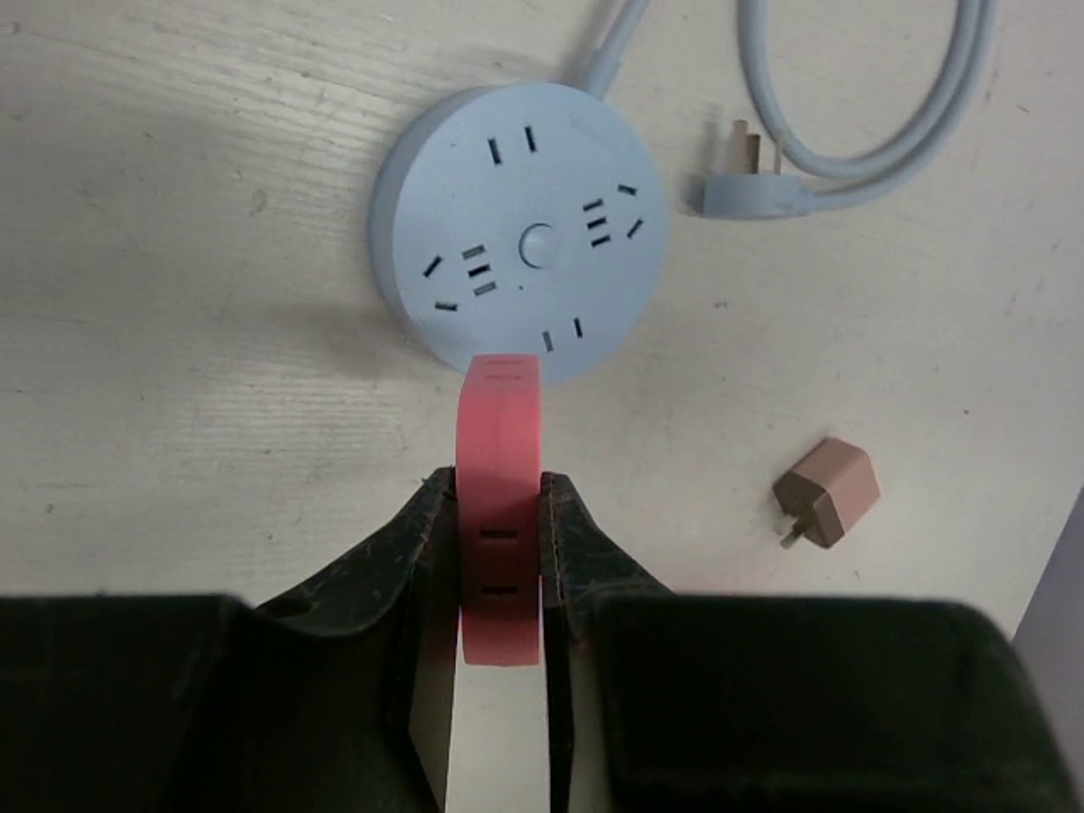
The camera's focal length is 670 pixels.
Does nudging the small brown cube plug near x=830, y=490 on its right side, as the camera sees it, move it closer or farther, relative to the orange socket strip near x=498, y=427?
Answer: closer
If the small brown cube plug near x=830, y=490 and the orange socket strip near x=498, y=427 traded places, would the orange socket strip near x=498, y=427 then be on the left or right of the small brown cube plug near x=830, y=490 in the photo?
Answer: right
